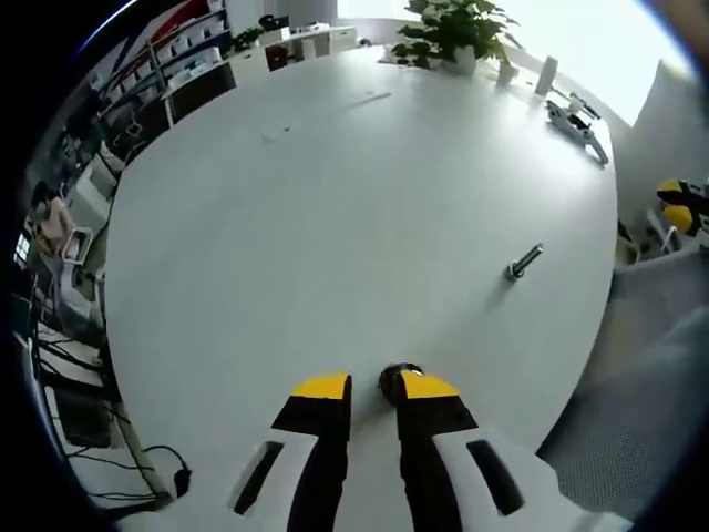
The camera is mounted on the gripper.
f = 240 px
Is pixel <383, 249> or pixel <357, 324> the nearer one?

Between pixel <383, 249> and pixel <357, 324>, the lens is nearest to pixel <357, 324>.

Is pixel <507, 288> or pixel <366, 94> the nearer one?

Between pixel <507, 288> and pixel <366, 94>, the lens is nearest to pixel <507, 288>.

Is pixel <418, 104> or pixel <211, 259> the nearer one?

Between pixel <418, 104> and pixel <211, 259>, the lens is nearest to pixel <211, 259>.

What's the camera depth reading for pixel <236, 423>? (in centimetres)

Pixel <236, 423> sits 17 cm from the camera.

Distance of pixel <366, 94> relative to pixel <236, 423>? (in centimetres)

Pixel <236, 423> and pixel <366, 94> are 62 cm apart.

